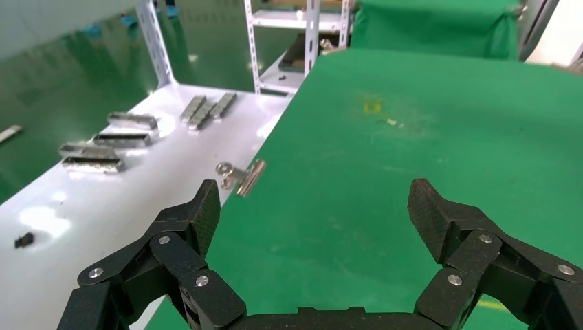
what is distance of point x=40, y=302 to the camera 0.432 meters
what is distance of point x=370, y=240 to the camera 0.353 meters
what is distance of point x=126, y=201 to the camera 0.569 meters
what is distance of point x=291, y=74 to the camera 1.683 meters
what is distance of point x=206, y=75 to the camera 2.528 meters
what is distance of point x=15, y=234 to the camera 0.522 meters
